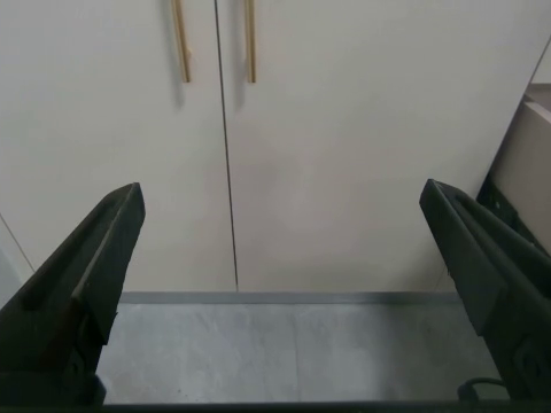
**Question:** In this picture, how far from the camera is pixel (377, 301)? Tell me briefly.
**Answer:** About 861 millimetres from the camera.

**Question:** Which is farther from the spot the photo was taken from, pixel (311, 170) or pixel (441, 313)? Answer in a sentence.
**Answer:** Pixel (441, 313) is the more distant one.

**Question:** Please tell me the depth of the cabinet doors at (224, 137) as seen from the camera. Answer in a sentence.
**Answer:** It's about 527 millimetres away.

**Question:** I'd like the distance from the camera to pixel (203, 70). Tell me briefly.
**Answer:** Somewhere near 467 millimetres.

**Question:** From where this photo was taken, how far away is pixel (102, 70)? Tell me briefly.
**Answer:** About 458 millimetres from the camera.

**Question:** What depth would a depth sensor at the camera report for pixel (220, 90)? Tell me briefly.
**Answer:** Somewhere near 486 millimetres.

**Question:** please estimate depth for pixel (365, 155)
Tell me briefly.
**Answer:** Approximately 561 millimetres.

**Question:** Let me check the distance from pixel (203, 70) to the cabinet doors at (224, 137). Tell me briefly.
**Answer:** Roughly 96 millimetres in a straight line.

